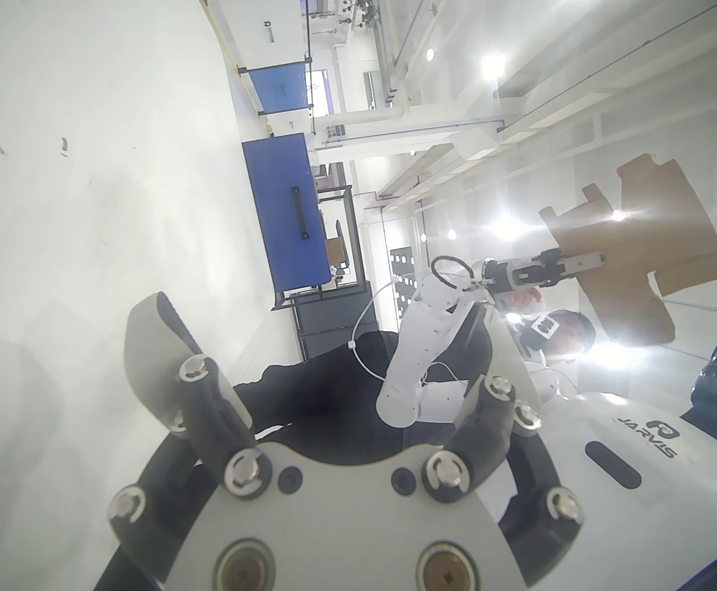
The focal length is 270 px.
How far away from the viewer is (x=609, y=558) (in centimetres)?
23.8

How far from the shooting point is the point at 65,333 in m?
0.122

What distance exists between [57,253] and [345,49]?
7.596 m

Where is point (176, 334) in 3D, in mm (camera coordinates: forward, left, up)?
(87, 57, -13)

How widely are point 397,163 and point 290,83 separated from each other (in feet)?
12.639

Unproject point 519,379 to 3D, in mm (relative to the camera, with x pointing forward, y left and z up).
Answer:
(89, -58, -29)

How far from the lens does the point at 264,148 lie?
2.187ft

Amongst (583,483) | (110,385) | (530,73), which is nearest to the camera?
(110,385)

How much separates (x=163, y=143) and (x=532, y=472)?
1.179ft

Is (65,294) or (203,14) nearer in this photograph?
(65,294)

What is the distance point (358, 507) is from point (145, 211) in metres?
0.252

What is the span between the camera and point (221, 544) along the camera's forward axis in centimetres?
4.8

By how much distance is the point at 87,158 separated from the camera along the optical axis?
0.155m

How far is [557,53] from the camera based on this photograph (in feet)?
12.135

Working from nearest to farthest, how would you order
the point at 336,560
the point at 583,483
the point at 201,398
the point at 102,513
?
1. the point at 336,560
2. the point at 201,398
3. the point at 102,513
4. the point at 583,483

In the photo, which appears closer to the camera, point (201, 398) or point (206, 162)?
point (201, 398)

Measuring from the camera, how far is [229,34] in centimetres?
318.9

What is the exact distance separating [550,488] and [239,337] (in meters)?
0.358

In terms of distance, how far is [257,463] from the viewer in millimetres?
60

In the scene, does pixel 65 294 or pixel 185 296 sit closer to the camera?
pixel 65 294

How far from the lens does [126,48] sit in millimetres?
205

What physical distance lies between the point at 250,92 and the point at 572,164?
5.494 meters

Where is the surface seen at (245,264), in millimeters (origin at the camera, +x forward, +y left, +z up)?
(462, 178, 54)
